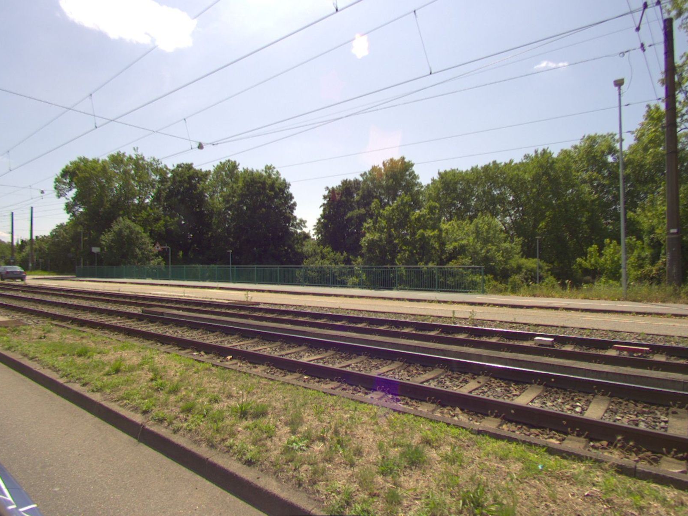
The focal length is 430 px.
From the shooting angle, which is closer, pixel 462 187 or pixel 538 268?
pixel 538 268

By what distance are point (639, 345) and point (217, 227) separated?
203 ft

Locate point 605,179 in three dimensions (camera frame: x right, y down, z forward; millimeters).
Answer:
(41433, -12116, 69097)

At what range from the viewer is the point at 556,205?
66116 mm

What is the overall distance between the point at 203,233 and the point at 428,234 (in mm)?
46365

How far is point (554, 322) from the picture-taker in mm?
10979

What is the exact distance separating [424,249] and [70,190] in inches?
2140

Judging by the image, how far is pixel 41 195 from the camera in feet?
134

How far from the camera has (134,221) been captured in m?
57.4

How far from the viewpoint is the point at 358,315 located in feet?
40.1

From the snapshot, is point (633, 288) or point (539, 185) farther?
point (539, 185)

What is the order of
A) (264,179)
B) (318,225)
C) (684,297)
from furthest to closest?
(318,225), (264,179), (684,297)

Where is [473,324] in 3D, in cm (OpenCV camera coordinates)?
(306, 152, 1023)

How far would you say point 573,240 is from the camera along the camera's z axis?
221 ft

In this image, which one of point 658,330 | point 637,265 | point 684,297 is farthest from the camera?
point 637,265

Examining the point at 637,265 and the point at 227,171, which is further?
the point at 227,171

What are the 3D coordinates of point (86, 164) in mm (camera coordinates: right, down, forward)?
(-33213, -11640, 54393)

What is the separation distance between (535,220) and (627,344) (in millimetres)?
64393

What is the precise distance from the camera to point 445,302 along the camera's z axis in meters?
18.5

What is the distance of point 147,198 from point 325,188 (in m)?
26.2

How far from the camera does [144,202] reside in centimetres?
6044

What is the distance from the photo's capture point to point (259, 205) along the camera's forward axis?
56.7 m

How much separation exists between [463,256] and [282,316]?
598 inches
